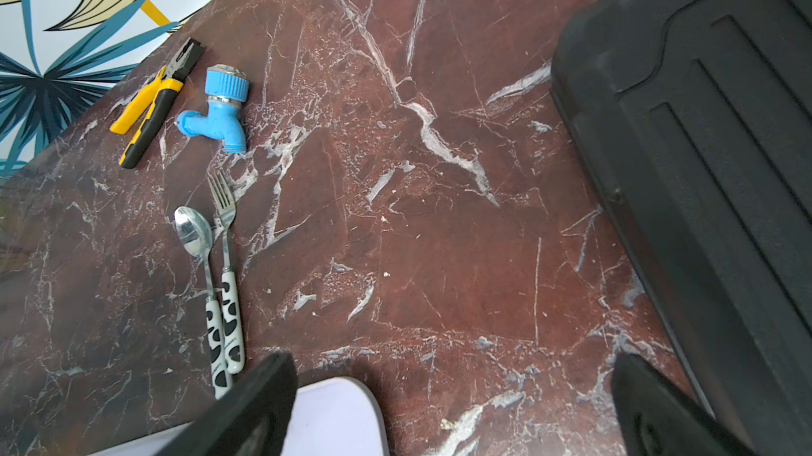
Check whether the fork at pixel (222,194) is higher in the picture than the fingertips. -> Yes.
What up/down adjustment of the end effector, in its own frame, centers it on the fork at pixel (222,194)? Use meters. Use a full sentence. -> For the arm to point straight at the fork at pixel (222,194), its up/down shift in the gripper's frame is 0.084 m down.
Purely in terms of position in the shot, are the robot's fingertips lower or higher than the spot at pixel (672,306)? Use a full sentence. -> The robot's fingertips are lower in the shot.
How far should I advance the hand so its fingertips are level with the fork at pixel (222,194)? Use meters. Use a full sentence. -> In the pointing direction, the distance still to close between the jaws and the fork at pixel (222,194) is 0.246 m.
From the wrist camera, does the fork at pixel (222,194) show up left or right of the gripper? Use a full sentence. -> To line up with the fork at pixel (222,194), the gripper must shift left.
